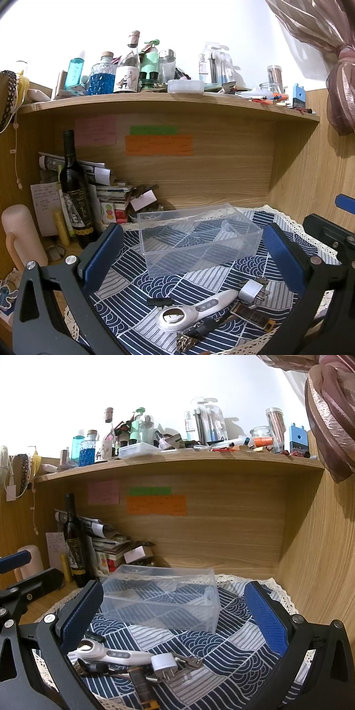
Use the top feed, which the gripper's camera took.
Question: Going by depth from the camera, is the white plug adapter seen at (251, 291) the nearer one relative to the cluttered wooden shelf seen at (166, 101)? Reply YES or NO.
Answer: YES

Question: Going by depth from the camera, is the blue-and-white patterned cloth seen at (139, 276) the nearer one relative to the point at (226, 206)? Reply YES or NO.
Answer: YES

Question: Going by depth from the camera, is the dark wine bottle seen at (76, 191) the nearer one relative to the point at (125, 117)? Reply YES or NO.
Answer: YES

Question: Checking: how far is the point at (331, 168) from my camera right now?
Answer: 29.0 cm

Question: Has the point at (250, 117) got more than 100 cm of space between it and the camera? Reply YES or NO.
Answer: NO

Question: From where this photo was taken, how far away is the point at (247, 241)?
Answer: 31.4 cm

